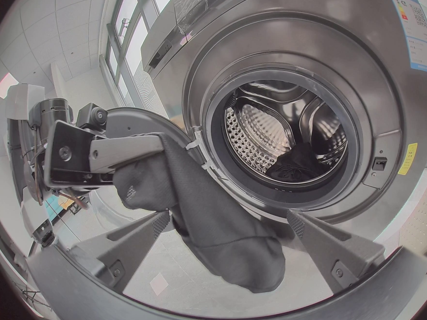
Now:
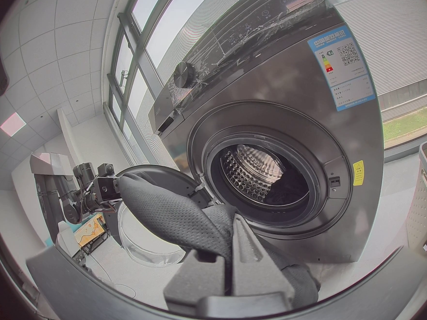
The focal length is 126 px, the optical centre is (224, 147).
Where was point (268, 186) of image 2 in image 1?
[271, 159]
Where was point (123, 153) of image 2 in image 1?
hidden
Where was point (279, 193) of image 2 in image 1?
[288, 168]
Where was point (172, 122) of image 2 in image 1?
[170, 49]
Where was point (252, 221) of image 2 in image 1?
[251, 196]
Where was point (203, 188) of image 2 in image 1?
[197, 146]
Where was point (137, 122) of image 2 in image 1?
[133, 78]
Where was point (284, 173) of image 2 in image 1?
[294, 147]
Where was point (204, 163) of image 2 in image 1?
[204, 110]
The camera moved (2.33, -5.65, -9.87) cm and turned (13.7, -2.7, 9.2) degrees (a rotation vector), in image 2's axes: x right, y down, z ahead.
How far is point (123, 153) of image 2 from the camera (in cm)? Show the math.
Same point in image 1: hidden, so can't triangulate
Depth by eye ≈ 299.8 cm
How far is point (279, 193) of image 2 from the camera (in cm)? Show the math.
Same point in image 1: (288, 168)
Lens distortion: too large to triangulate
Depth by eye ≈ 43.5 cm
